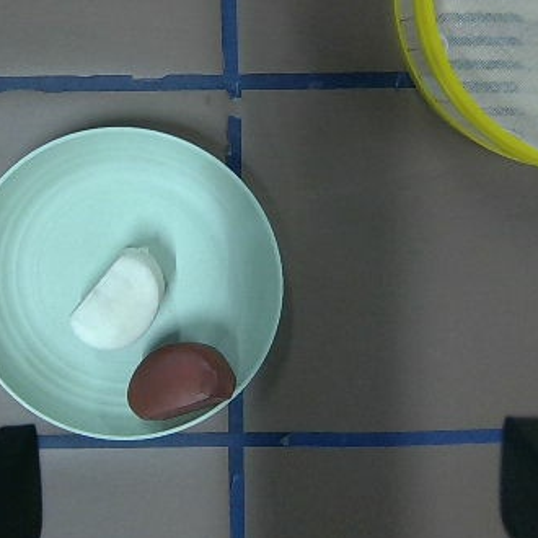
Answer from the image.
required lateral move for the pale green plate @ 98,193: Left
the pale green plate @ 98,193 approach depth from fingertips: 327 mm
